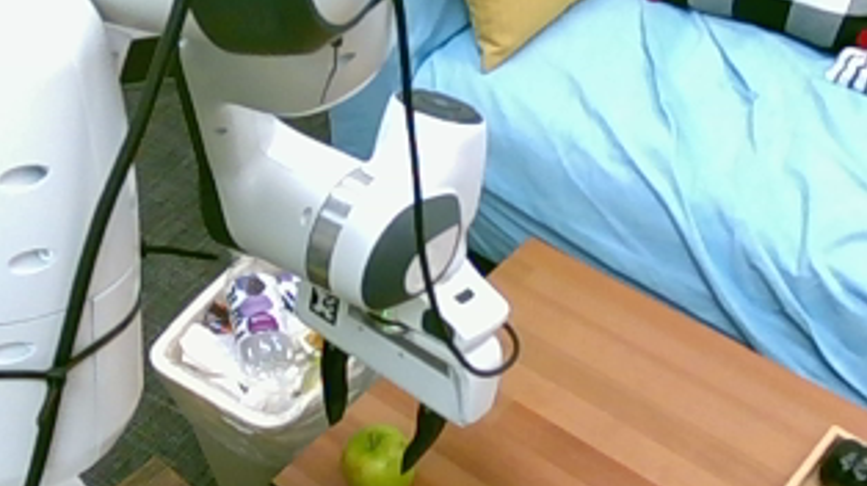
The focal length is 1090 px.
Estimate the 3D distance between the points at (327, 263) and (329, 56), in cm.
23.0
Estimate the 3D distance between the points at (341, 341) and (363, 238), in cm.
23.4
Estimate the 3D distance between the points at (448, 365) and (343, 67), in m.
0.38
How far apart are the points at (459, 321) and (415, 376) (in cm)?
8.6
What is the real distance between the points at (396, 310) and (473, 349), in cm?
7.0
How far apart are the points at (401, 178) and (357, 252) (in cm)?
6.4
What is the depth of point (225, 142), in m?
0.73
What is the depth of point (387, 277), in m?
0.76
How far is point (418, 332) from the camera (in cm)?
88.8
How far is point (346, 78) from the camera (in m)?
0.58
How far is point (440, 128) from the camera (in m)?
0.79
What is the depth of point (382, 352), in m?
0.94
